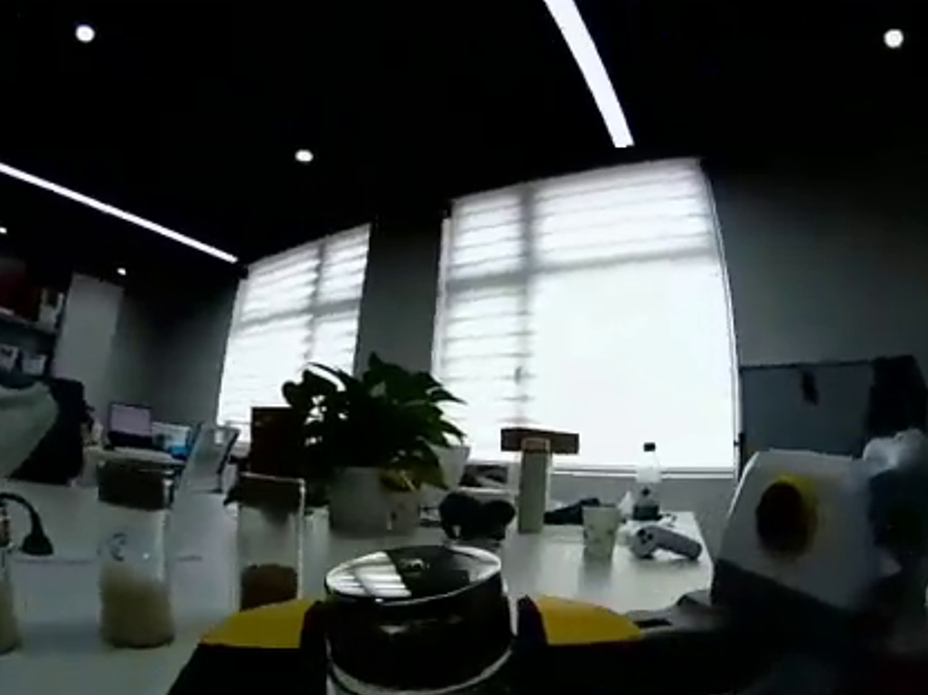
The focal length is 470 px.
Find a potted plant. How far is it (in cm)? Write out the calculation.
Position in the image: (374, 425)
Edge pixels: (305, 461), (447, 422)
Size in the image = sqrt((447 - 305)^2 + (461 - 422)^2) = 147 px
True size ≈ 30.8 cm
Distance from the camera = focal length * true size / size in the image = 470 * 30.8 / 147 = 98.5 cm
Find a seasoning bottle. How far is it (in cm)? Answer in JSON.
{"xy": [135, 488], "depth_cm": 24.6}
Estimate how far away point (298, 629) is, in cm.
9.1
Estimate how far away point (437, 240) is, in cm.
296.3
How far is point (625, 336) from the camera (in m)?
2.25
